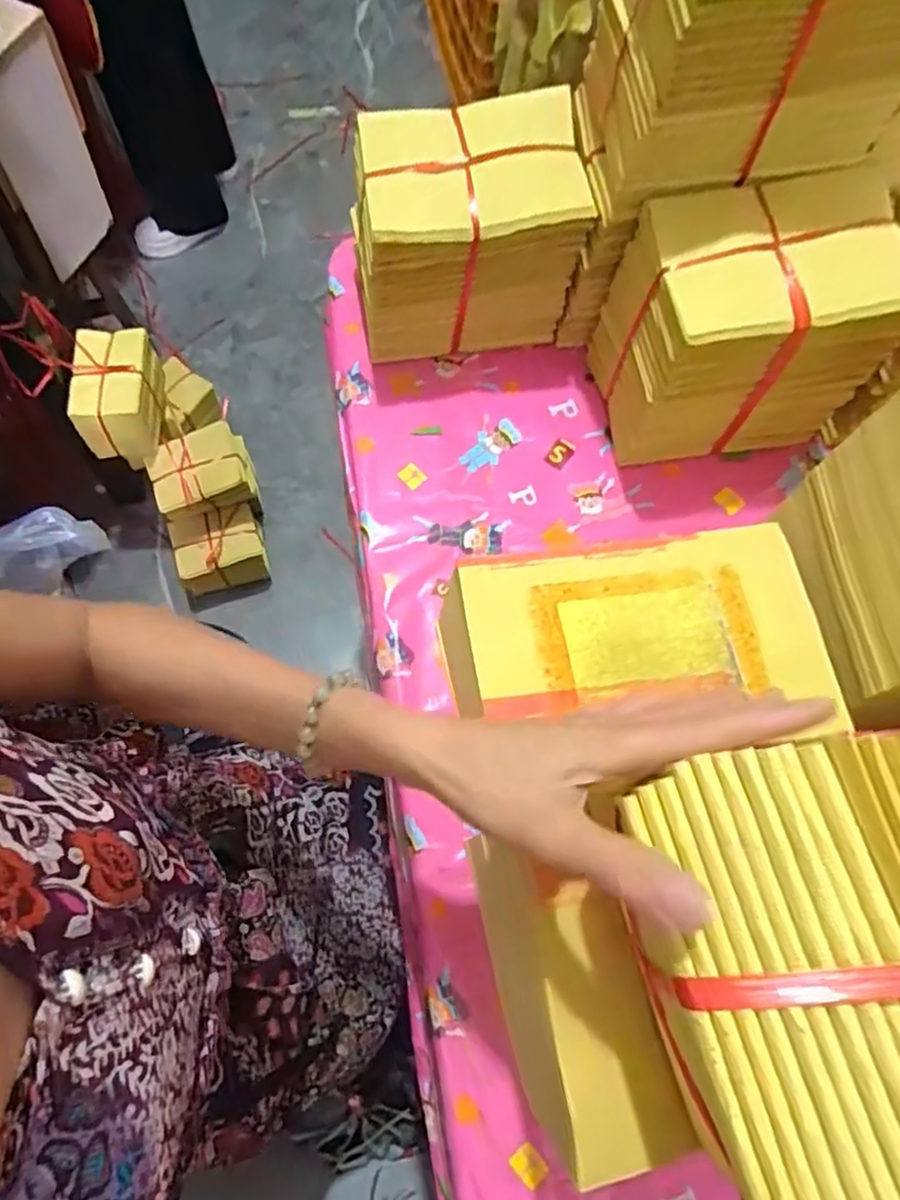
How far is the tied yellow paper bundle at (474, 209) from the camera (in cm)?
54.1
